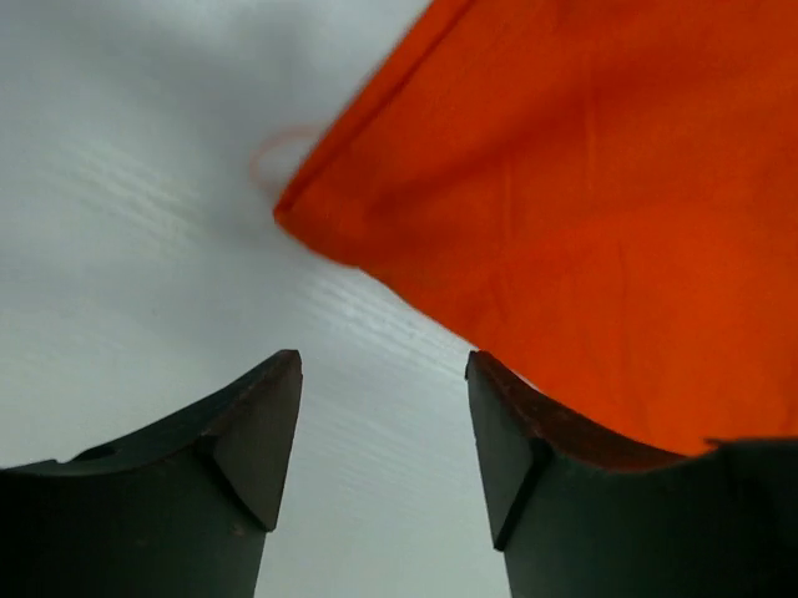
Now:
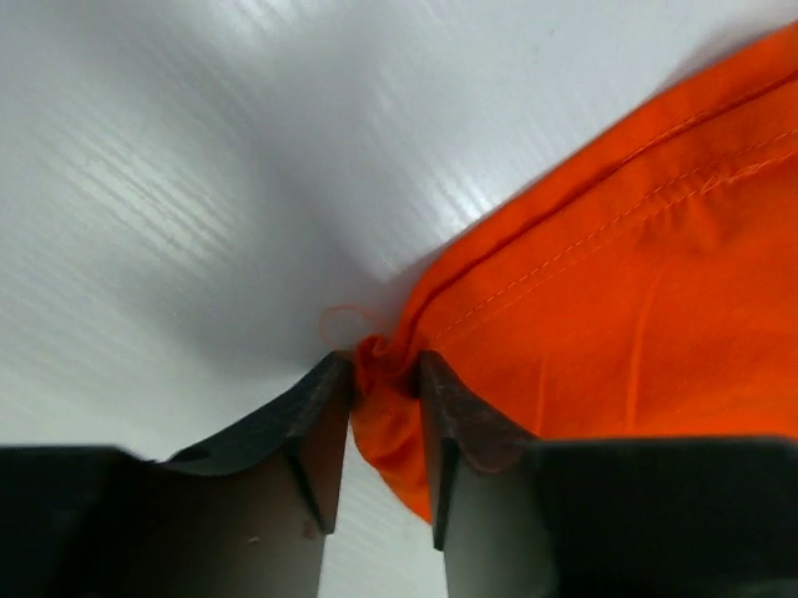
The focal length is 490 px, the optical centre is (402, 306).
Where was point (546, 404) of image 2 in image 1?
[497, 190]
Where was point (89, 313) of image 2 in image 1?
[102, 159]
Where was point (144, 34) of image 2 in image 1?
out of view
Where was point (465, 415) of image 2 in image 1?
on the gripper
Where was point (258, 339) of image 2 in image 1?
[244, 164]
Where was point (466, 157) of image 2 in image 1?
out of view
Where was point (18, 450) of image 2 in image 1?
on the gripper
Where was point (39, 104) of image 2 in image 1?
out of view
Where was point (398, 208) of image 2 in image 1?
[333, 24]
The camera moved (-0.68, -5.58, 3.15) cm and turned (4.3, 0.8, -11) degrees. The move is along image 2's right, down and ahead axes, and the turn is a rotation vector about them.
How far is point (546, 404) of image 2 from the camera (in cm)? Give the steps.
Match in image 1: (497, 190)
Lens distortion: small
Corrected for the turn = (497, 190) rotated by (-4.3, -0.8, 11) degrees = (505, 247)
Parallax in y = 247 - 404 = -157 px
Pixels from centre = 247 - 306 = -59 px
Depth = (focal length * move down - pixels from centre * move ahead) / parallax = (490 * (-5.58) - (-59) * 3.15) / (-157) = (-2734.2 - (-185.85)) / (-157) = -2548.35 / (-157) = 16.2 cm
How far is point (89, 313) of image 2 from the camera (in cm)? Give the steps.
Match in image 1: (102, 159)
Lens distortion: small
Corrected for the turn = (102, 159) rotated by (-4.3, -0.8, 11) degrees = (129, 143)
Parallax in y = 143 - 313 = -170 px
Pixels from centre = 143 - 306 = -163 px
Depth = (focal length * move down - pixels from centre * move ahead) / parallax = (490 * (-5.58) - (-163) * 3.15) / (-170) = (-2734.2 - (-513.45)) / (-170) = -2220.75 / (-170) = 13.1 cm
